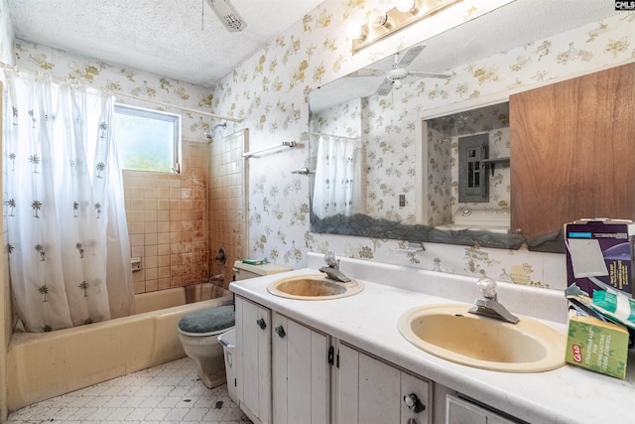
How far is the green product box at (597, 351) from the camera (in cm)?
64.3
